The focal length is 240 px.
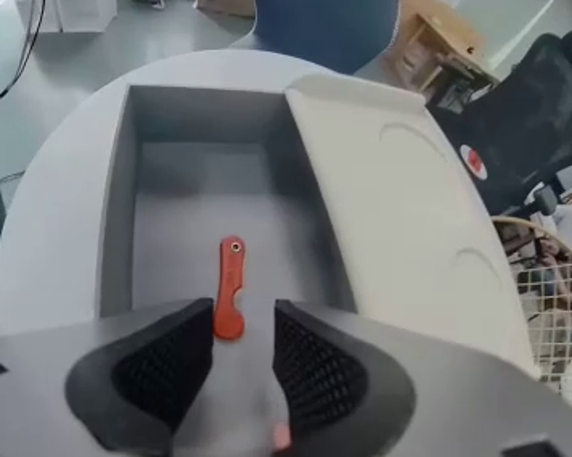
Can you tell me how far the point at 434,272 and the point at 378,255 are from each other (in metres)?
0.043

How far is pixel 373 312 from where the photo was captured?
0.116 metres

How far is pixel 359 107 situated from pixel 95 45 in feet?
5.552

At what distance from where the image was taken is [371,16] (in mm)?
499

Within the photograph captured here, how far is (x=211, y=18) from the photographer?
4.221 feet

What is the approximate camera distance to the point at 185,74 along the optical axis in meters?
0.212

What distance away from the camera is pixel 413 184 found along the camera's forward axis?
15.5 centimetres

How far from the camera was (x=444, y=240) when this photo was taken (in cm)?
14.9

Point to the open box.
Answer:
[119, 213]

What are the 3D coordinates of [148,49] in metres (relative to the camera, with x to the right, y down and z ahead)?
(-0.797, -1.044, 1.035)

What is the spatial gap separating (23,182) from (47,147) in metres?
0.035

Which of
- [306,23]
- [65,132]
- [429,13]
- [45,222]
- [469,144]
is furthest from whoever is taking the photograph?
[429,13]

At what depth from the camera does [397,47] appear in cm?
238.6

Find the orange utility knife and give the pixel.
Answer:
[230, 290]

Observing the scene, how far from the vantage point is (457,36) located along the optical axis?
2.175 meters

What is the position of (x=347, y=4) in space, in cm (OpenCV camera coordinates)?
(19.7, -60.2, 49.4)

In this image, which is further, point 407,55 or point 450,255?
point 407,55

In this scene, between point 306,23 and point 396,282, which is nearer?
point 396,282
